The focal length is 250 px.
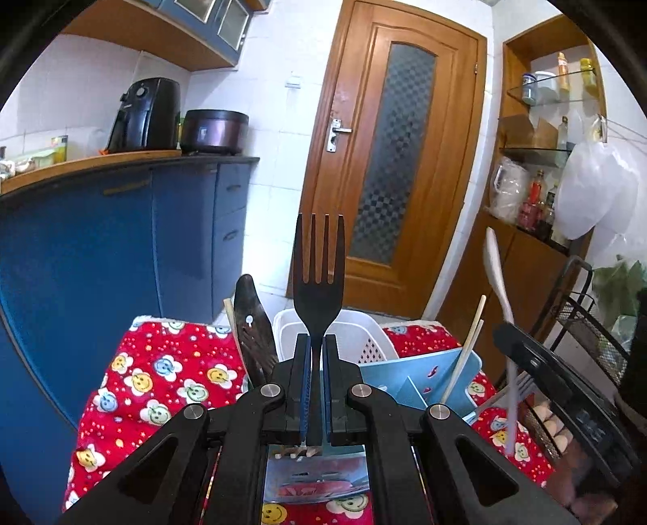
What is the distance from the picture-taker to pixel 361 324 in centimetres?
31.9

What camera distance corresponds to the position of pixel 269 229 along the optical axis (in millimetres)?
1359

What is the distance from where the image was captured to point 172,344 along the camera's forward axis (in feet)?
0.986

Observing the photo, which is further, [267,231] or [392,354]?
[267,231]

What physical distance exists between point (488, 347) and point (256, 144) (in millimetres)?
1464

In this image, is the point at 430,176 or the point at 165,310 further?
the point at 430,176

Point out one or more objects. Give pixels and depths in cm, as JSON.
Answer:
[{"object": "black fork", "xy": [319, 301], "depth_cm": 11.8}, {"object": "dark spatula", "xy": [253, 323], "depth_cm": 12.8}, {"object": "light-blue utensil caddy", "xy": [409, 376], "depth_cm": 18.6}, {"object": "red smiley-flower cloth", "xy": [162, 384], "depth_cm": 24.2}, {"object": "white basket", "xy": [356, 331], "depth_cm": 32.2}]

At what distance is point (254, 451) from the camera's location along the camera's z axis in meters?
0.053

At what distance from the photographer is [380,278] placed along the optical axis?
1427 millimetres

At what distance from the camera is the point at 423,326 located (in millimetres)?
442

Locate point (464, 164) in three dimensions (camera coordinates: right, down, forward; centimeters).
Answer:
(79.3, -61.1, 109.1)

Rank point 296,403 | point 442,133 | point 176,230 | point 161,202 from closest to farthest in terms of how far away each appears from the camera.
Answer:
1. point 296,403
2. point 161,202
3. point 176,230
4. point 442,133

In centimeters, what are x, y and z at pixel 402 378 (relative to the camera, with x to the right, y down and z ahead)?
(6.8, 8.3, 18.4)

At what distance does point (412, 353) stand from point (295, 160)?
1121mm

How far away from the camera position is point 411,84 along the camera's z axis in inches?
37.29

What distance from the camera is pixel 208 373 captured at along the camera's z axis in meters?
0.281

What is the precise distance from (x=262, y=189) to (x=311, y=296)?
4.181ft

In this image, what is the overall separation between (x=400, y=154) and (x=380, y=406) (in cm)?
131.8
